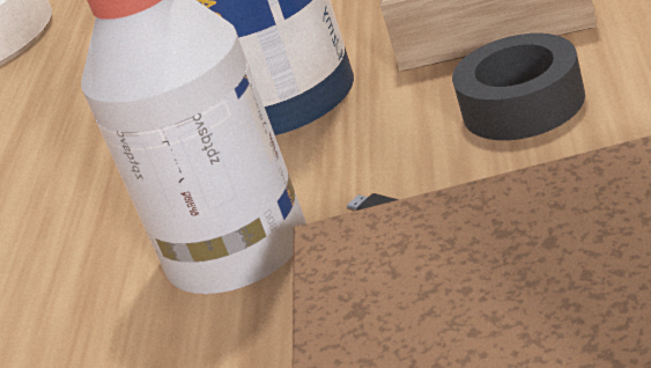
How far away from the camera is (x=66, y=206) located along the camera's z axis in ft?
1.870

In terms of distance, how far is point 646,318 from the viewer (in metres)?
0.357

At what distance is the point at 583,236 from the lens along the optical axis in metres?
0.396

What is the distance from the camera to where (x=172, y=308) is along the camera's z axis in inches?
19.01

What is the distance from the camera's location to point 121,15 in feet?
1.435

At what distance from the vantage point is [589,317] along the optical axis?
36.5 cm

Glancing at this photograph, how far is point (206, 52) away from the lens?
444 mm

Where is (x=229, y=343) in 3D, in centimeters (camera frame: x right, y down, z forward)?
(-3.3, 5.5, 45.5)

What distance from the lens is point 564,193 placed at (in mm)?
417

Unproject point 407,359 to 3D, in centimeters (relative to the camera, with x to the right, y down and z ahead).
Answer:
(2.3, 5.0, 37.3)

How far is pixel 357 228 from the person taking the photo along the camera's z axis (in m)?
0.435

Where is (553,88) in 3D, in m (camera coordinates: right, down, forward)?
(0.087, -0.037, 0.500)
